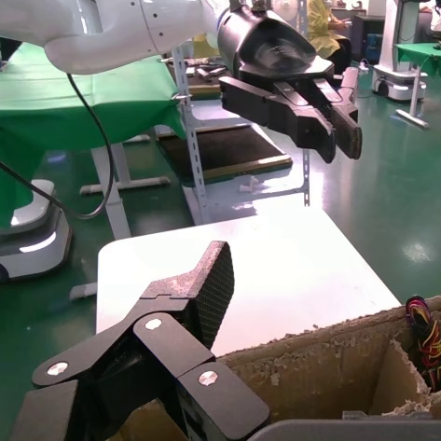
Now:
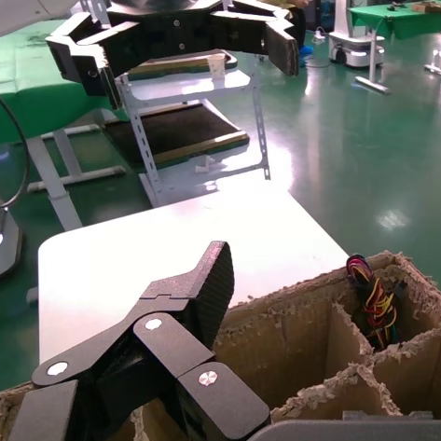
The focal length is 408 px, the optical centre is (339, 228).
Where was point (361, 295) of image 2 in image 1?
[416, 334]
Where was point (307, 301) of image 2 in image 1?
[366, 335]
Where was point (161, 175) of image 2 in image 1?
[208, 191]
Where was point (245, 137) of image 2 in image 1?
[289, 161]
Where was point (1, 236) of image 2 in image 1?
[54, 234]
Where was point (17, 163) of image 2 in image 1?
[71, 165]
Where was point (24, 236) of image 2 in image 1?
[73, 236]
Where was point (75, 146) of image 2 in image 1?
[127, 154]
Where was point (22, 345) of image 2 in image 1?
[58, 339]
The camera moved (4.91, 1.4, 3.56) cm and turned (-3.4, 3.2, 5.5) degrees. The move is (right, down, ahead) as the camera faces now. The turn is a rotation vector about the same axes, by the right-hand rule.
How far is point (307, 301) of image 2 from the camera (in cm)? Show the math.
Same point in image 1: (366, 335)
Lens distortion: small
Without the rotation = (366, 335) rotated by (3.4, -3.2, -5.5) degrees = (352, 307)
Shift in x = 352 − 307 = 45 px
Pixels from centre = 352 − 339 = 13 px
Depth = (focal length × move right − pixels from centre × move ahead) ÷ shift = (408 × 4.91 − 13 × 3.56) ÷ 45 = (2003.28 − 46.28) ÷ 45 = 1957 ÷ 45 = 43.5 cm
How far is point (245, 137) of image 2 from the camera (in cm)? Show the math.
Same point in image 1: (289, 161)
Lens distortion: small
Without the rotation = (289, 161) rotated by (3.4, -3.2, -5.5) degrees = (257, 142)
Shift in x = 257 − 245 = 12 px
Pixels from centre = 257 − 339 = -82 px
Depth = (focal length × move right − pixels from centre × move ahead) ÷ shift = (408 × 4.91 − (-82) × 3.56) ÷ 12 = (2003.28 − (-291.92)) ÷ 12 = 2295.2 ÷ 12 = 191.3 cm
